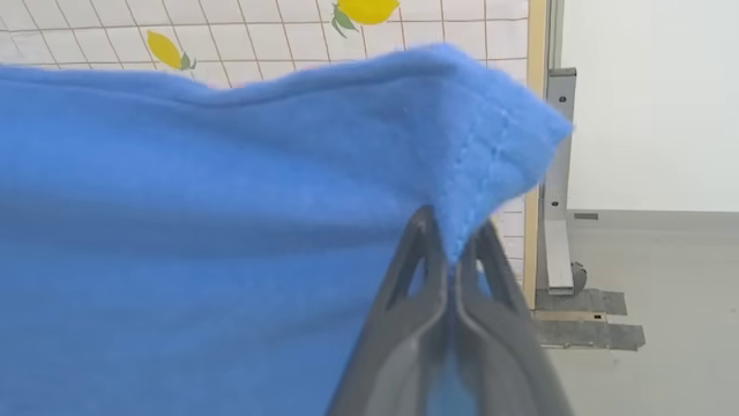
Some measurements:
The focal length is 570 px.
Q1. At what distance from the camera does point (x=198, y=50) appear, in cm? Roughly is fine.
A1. 77

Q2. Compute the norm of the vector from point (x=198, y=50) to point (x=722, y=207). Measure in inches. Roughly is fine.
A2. 36

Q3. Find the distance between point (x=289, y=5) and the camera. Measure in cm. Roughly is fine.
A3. 70

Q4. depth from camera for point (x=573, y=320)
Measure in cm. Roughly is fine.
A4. 95

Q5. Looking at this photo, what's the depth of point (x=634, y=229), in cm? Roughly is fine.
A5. 106

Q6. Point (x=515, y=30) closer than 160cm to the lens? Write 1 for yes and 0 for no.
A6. 1

